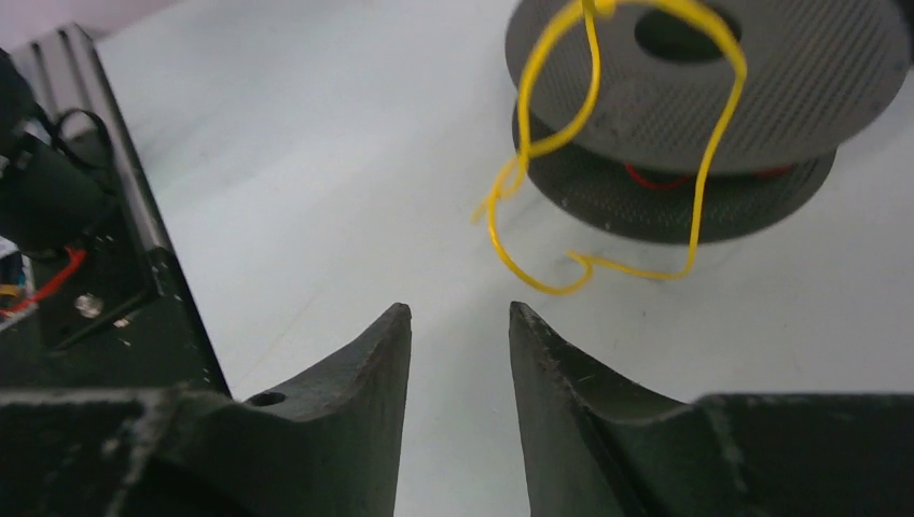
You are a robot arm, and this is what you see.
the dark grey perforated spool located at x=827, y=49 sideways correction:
182mm to the right.
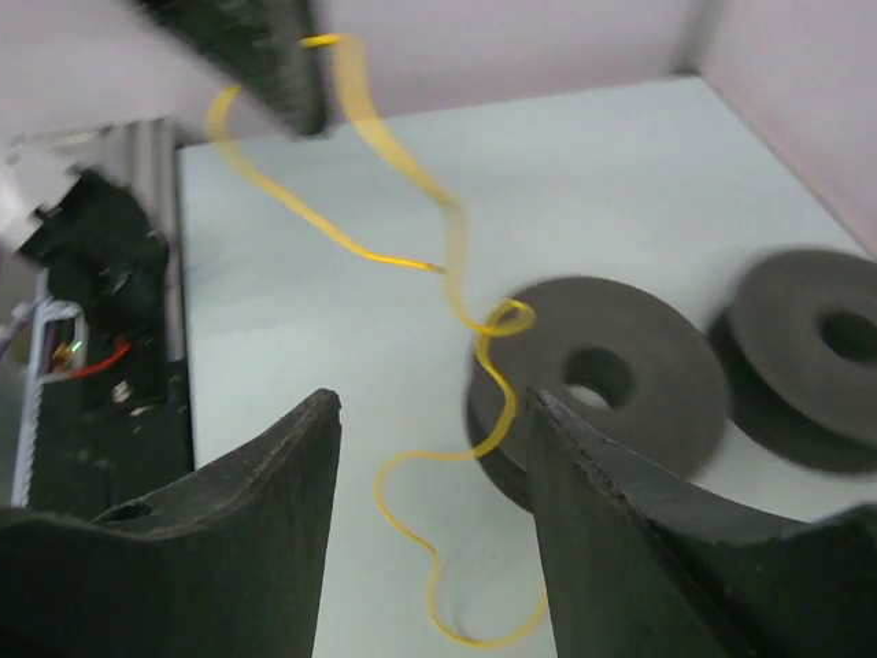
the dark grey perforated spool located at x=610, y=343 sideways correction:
142mm to the right.
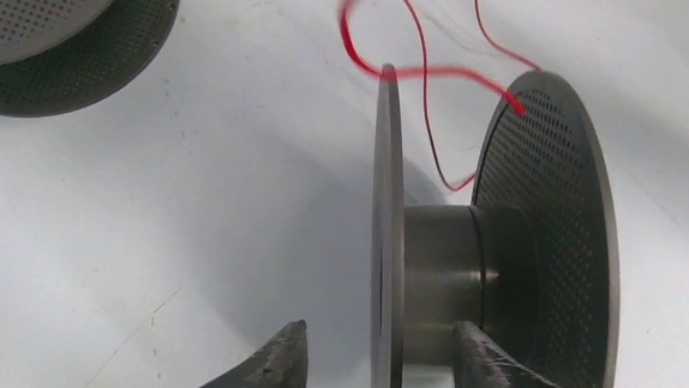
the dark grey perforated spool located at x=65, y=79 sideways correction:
217mm to the left.
